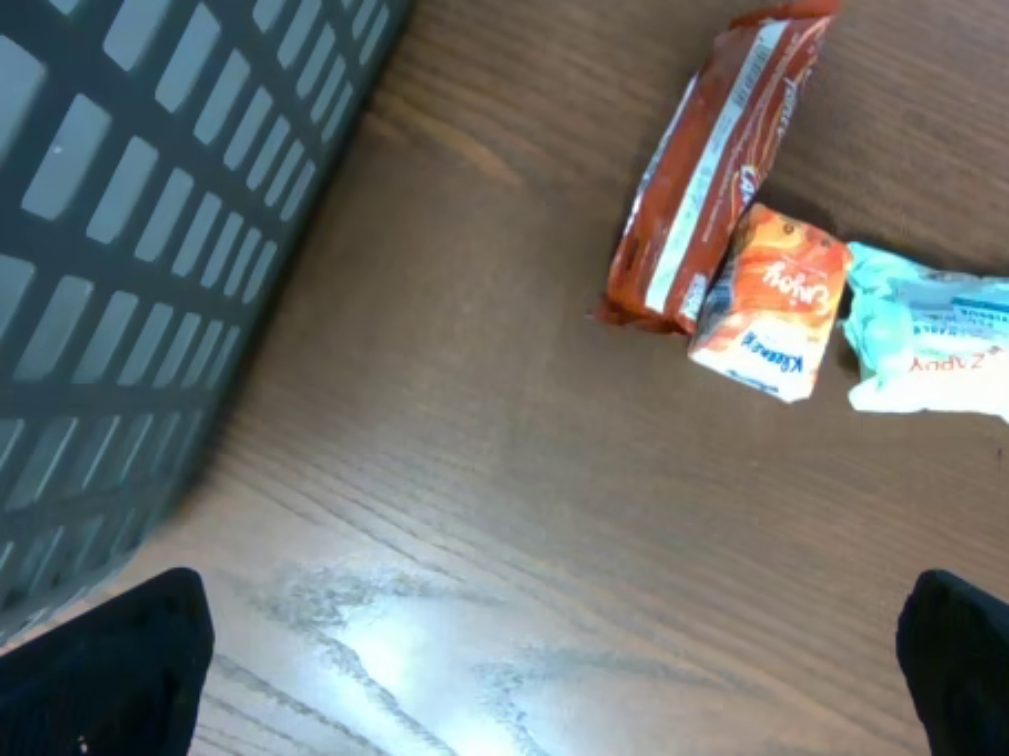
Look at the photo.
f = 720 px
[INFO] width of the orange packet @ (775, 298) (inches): 2.1
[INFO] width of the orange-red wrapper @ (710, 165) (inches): 1.9
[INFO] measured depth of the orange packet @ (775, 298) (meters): 0.305
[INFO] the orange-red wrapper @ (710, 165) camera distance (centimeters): 31.1
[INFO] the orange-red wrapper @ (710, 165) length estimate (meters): 0.160
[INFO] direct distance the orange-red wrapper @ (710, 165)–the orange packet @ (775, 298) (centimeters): 6.4
